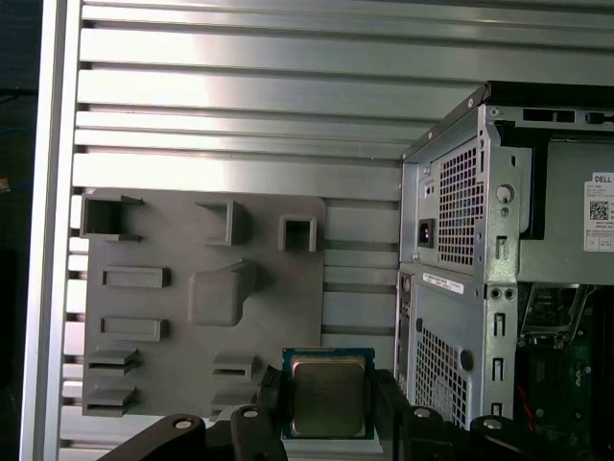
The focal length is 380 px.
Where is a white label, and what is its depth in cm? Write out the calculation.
Location: (598, 189)
Edges: (598, 173), (598, 251)
Span in the image = 251 − 173 = 78 px
Actual span ≈ 4.2 cm
Distance = focal length × actual span / span in the image = 380 × 4.2 / 78 = 20.5 cm
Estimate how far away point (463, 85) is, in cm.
36.0
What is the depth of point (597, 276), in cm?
20.3
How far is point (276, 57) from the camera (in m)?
0.36
